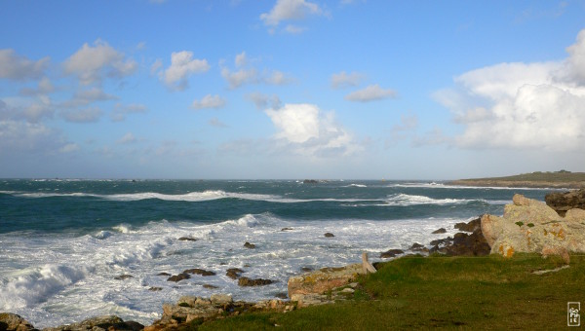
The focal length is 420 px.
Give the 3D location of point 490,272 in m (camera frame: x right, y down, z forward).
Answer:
(9.60, 5.16, 20.45)

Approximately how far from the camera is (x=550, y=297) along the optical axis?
51.5ft

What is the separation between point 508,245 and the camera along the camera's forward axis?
2397cm

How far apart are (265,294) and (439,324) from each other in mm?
12372

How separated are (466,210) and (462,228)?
2722cm

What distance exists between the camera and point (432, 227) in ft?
175

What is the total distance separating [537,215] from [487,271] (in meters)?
11.5

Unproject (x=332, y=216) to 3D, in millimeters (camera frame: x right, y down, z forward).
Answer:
(6556, 8293, 68500)

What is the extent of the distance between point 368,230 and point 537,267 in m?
31.1

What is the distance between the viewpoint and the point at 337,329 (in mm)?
13125

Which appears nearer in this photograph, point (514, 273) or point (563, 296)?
point (563, 296)

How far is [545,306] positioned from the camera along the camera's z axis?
573 inches

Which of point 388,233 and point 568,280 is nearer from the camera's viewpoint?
point 568,280

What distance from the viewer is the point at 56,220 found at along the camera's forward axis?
55719 mm

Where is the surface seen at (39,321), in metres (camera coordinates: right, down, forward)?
(-11.69, 7.23, 19.53)

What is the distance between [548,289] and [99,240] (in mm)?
38062

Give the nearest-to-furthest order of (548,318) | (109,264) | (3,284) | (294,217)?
(548,318) < (3,284) < (109,264) < (294,217)

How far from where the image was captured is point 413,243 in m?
40.7

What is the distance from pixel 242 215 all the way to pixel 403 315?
5504 cm

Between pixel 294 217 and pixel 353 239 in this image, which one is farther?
pixel 294 217

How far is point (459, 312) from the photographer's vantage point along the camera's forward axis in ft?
47.1

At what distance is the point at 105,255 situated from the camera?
32.7m

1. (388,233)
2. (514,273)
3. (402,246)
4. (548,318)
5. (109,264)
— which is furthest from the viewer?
(388,233)
